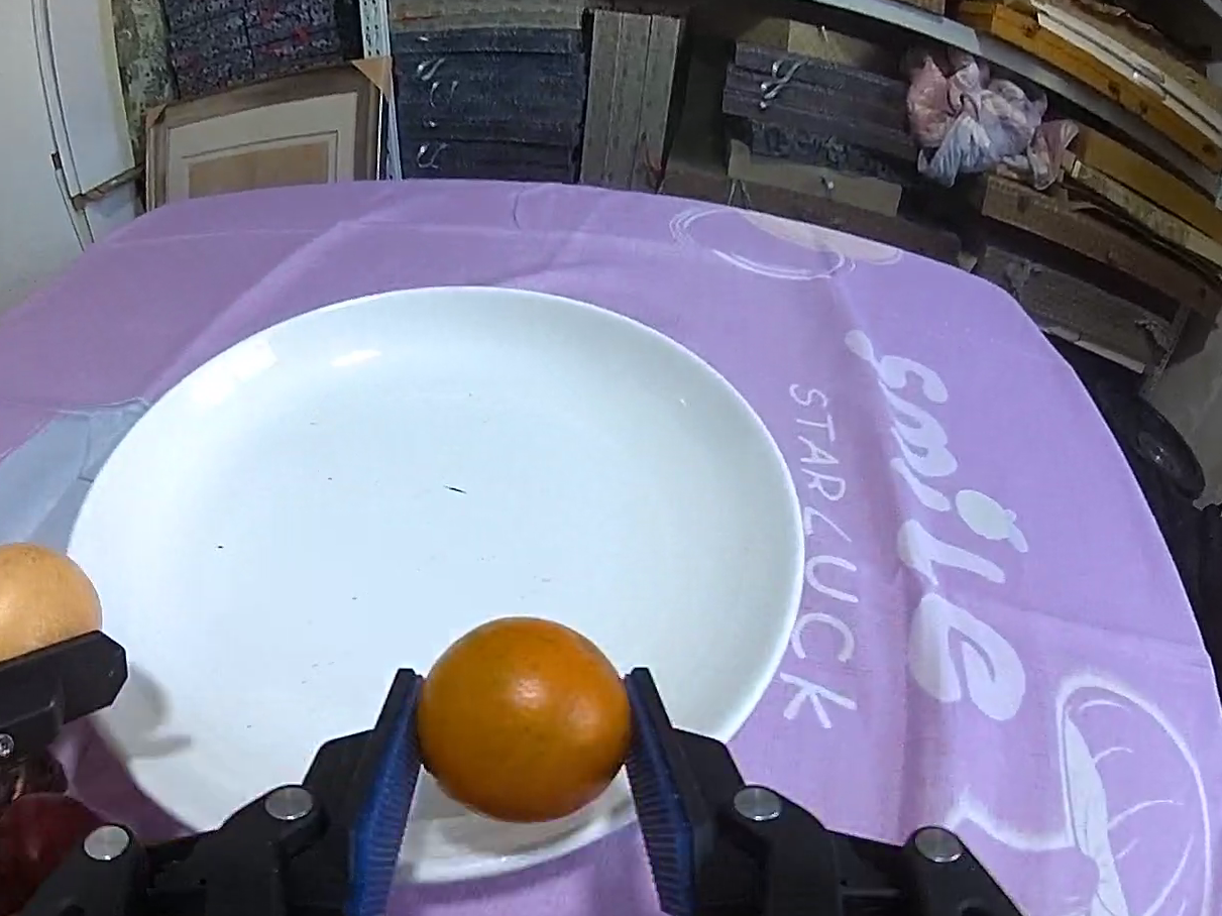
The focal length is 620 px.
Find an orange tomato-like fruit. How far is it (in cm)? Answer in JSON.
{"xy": [521, 709], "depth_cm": 9.9}
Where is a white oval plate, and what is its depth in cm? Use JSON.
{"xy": [386, 473], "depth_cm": 24.5}
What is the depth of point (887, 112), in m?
0.799
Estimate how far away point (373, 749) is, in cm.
9.3
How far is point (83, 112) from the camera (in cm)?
90.4
